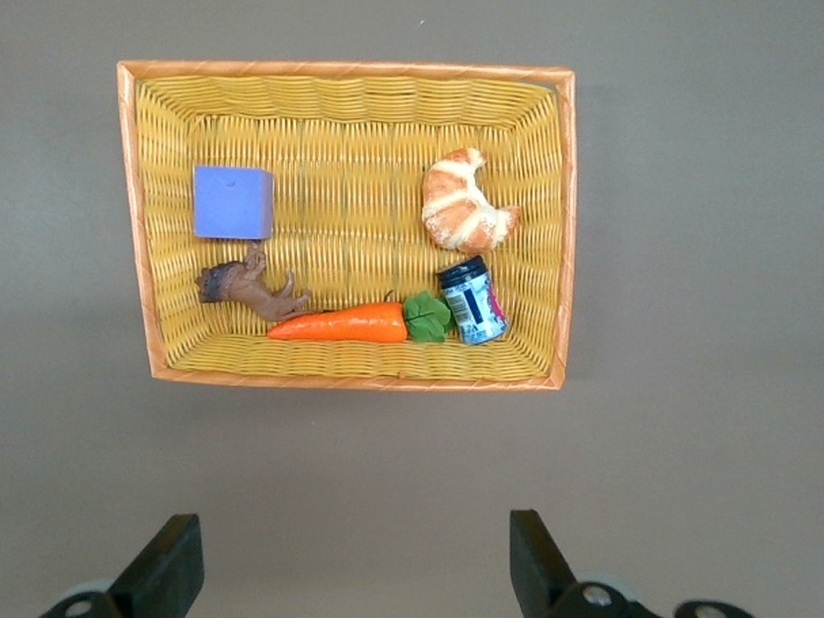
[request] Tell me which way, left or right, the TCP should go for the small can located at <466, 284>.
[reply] Right.
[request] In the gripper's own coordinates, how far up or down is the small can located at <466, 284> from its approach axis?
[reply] 2.4 inches up.
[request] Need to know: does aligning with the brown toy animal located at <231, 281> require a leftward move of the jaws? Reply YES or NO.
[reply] YES.
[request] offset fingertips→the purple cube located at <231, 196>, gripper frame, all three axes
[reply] 5.1 inches to the left; 5.5 inches up; 12.6 inches forward.
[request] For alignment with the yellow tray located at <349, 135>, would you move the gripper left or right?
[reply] Left.
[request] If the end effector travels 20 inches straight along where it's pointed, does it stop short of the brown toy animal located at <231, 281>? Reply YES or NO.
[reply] NO.
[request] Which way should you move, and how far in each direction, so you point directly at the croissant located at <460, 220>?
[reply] 3.0 inches to the right; 4.7 inches up.
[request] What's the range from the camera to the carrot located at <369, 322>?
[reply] 20.2 inches.
